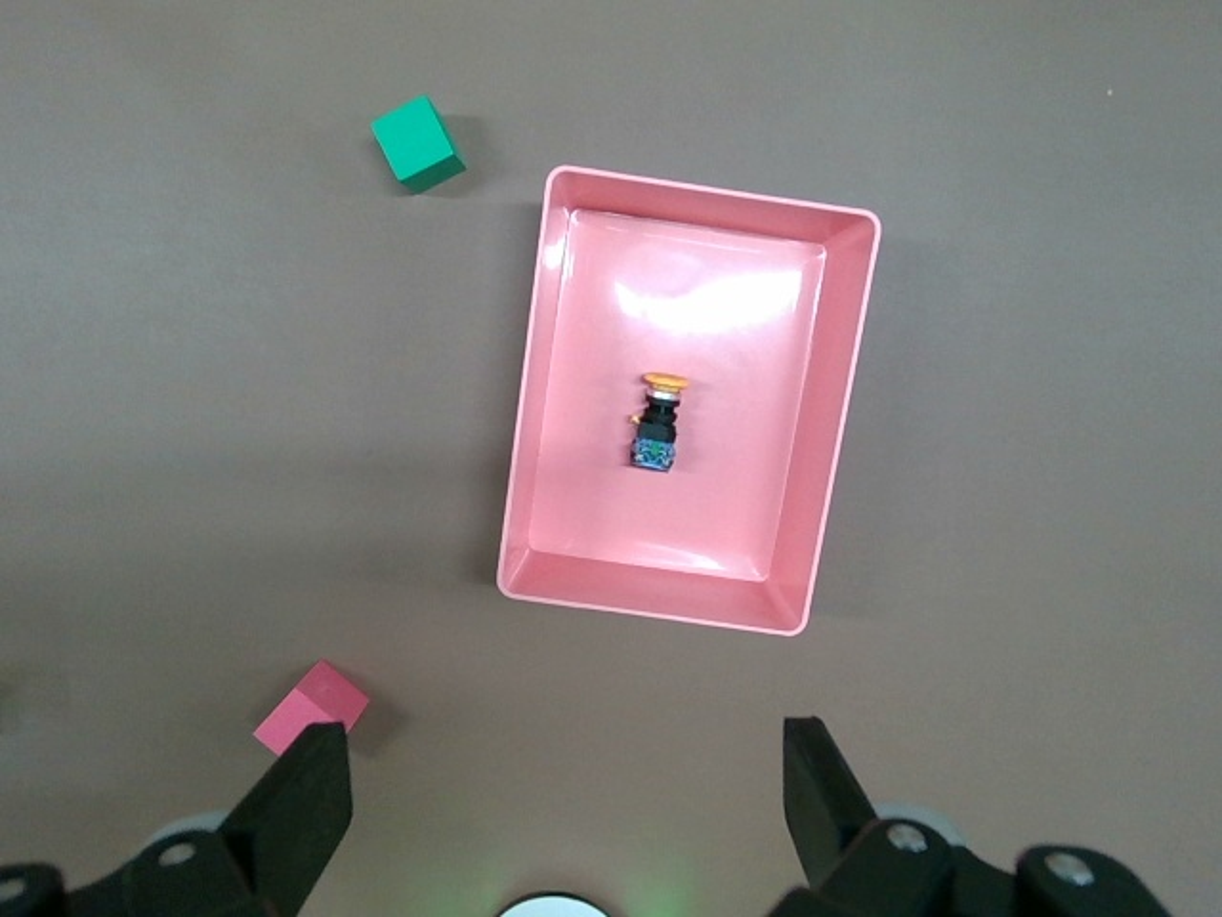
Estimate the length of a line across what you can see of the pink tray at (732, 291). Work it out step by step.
Actual size ≈ 33.0 cm
Edges: (652, 616), (716, 189)
Size in pixels = √((716 - 652)² + (616 - 189)²) = 432 px
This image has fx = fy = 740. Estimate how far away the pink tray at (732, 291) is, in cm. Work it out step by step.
Depth = focal length · actual size / size in pixels = 740 · 33.0 / 432 = 56.5 cm
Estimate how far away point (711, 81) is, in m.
0.602
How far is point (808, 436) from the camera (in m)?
0.610
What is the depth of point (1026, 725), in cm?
68.4
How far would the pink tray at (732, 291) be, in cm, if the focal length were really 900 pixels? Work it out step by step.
Depth = focal length · actual size / size in pixels = 900 · 33.0 / 432 = 68.8 cm
